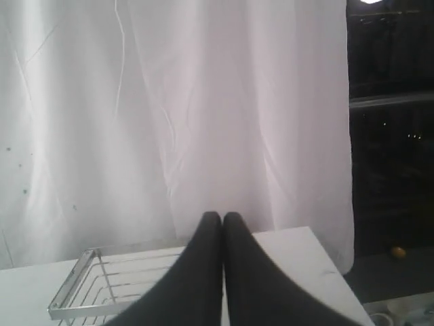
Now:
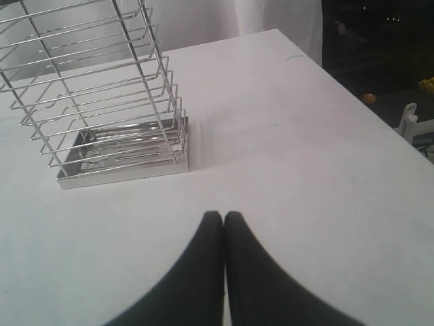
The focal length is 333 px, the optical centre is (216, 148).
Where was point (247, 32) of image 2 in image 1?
[281, 223]
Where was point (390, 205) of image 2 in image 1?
out of view
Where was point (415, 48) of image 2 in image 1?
out of view
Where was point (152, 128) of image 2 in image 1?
out of view
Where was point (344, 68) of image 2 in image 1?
[370, 213]
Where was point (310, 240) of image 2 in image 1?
out of view
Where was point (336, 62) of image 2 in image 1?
[362, 206]
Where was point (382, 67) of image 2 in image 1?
[409, 216]
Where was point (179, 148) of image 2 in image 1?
out of view
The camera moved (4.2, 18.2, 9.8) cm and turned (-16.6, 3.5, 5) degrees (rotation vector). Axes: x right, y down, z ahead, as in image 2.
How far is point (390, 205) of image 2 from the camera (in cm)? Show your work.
Match in image 1: out of view, so can't triangulate
Estimated depth ≈ 30.3 cm
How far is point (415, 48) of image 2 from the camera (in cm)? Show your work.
Match in image 1: out of view, so can't triangulate
Estimated depth ≈ 201.1 cm
